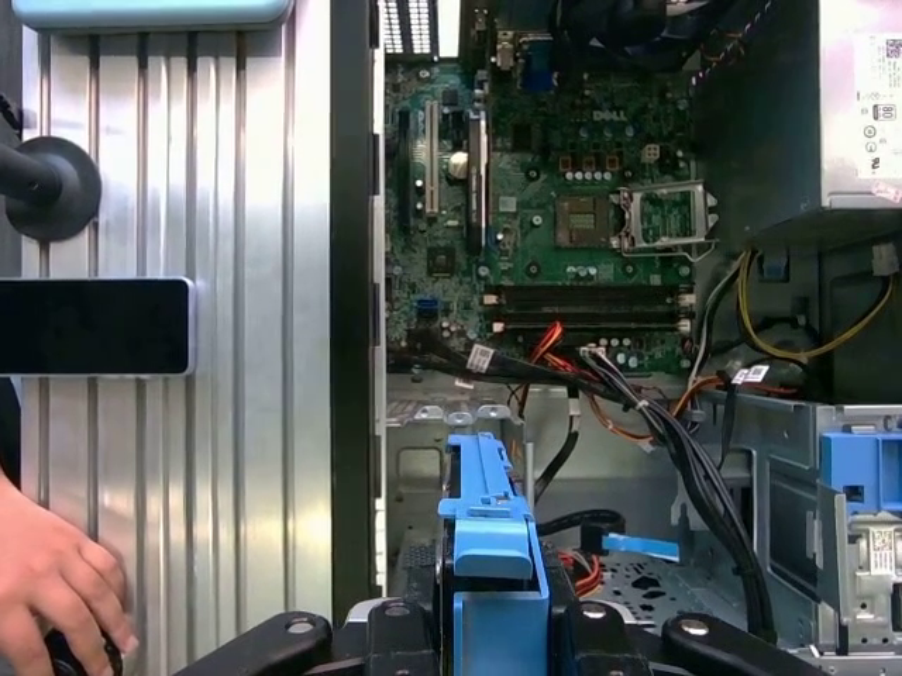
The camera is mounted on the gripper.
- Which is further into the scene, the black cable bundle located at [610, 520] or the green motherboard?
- The more distant is the green motherboard.
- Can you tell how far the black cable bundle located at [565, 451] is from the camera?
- About 39 cm from the camera.
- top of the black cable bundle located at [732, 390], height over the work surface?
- Its top is 9 cm up.
